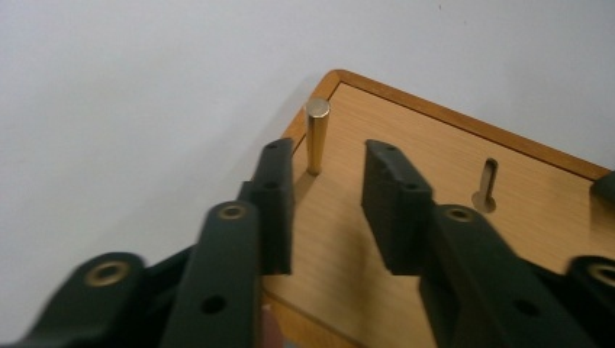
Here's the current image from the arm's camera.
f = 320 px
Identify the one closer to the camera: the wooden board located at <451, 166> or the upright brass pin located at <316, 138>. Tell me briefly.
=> The upright brass pin, I think.
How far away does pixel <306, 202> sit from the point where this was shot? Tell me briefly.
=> 124 millimeters, roughly.
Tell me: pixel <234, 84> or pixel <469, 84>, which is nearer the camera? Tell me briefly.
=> Pretty sure it's pixel <234, 84>.
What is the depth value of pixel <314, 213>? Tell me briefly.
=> Somewhere near 120 millimeters.
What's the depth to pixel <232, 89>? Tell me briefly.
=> I'd estimate 164 millimeters.
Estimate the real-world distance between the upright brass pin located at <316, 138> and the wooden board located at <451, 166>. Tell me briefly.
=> Around 78 millimeters, point to point.
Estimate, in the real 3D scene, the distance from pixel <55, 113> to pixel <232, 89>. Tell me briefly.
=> Estimated: 78 millimeters.
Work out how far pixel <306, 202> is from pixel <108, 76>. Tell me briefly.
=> ~115 millimeters
